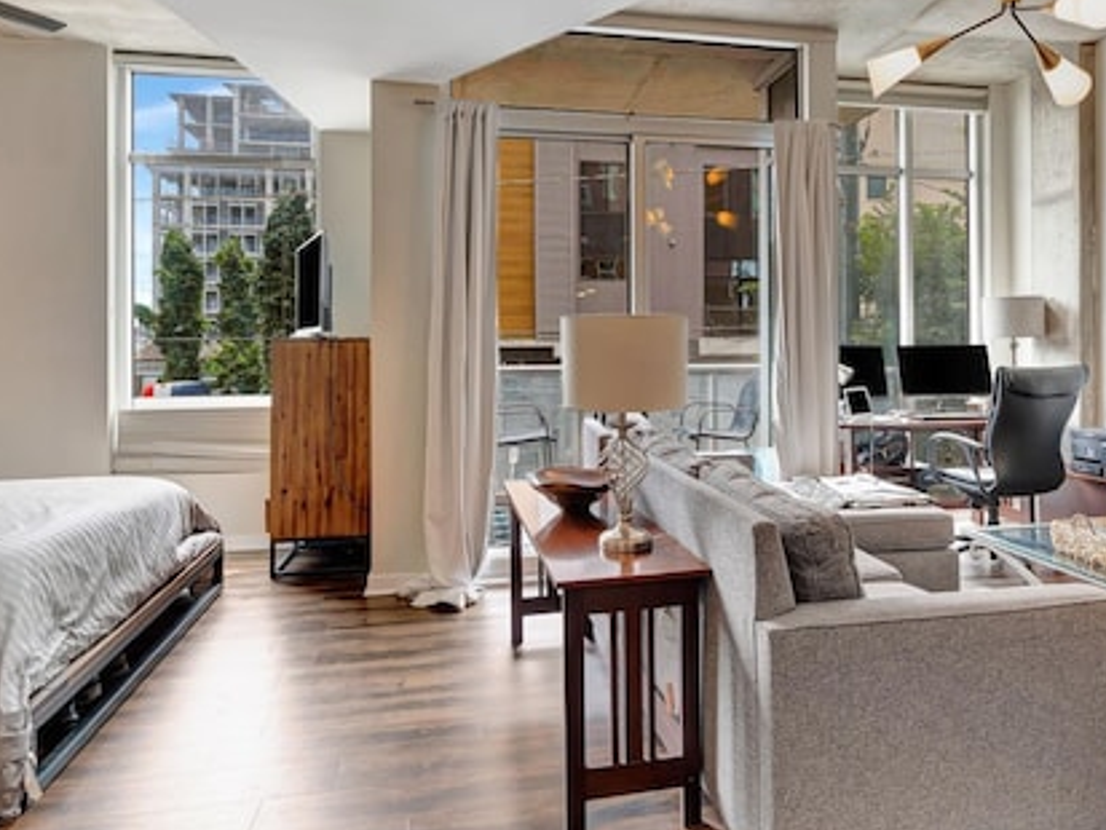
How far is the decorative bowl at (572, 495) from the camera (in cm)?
296.3
